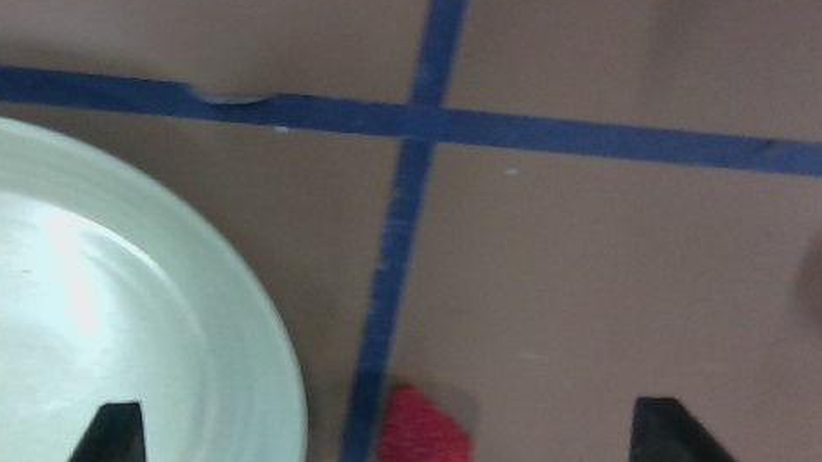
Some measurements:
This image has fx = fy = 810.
In this camera frame, the fingers aim at the strawberry at pixel 423,452 once they move down.
In camera coordinates, the strawberry at pixel 423,452 has a depth of 0.245 m.
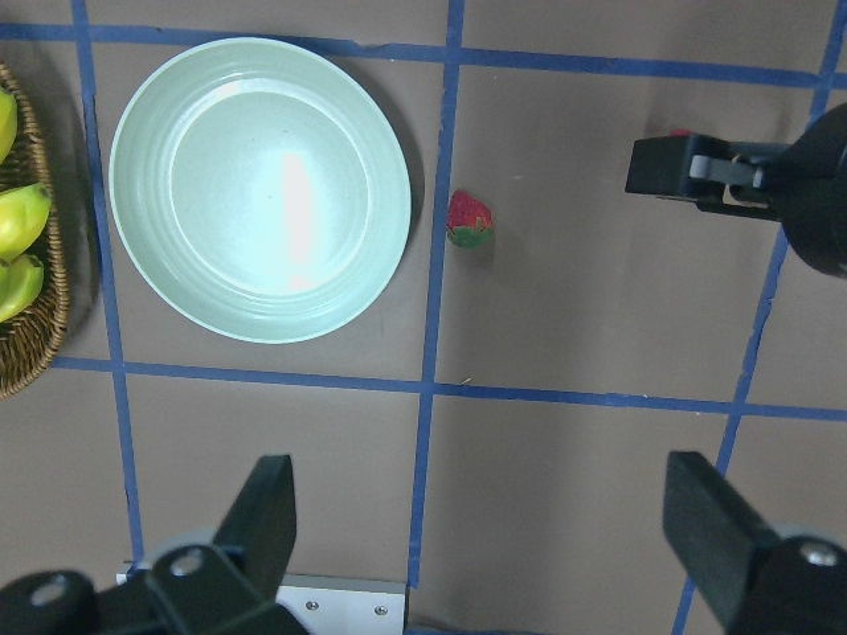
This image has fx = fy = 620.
In this camera frame, the fingers aim at the strawberry once they move up.
In camera coordinates, the strawberry has a depth of 0.400 m.
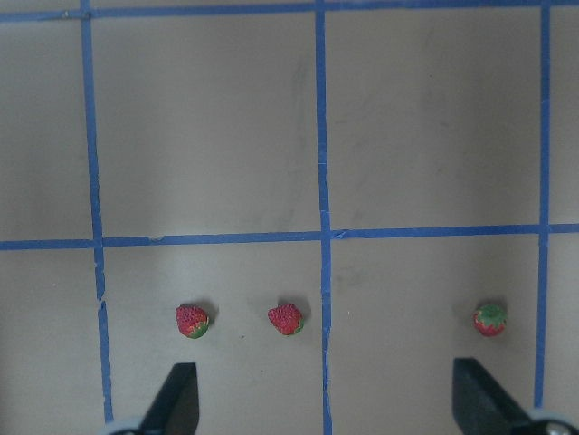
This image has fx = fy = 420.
In camera coordinates, the strawberry at pixel 286,317 has a depth of 0.429 m.
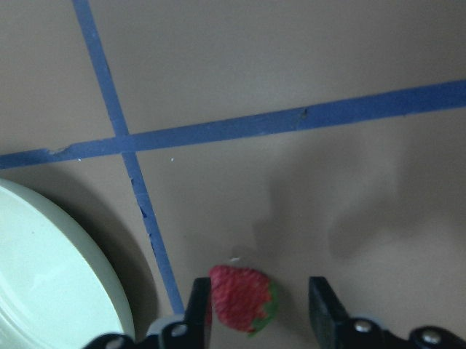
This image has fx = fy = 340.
In camera coordinates, the strawberry has a depth of 0.175 m.
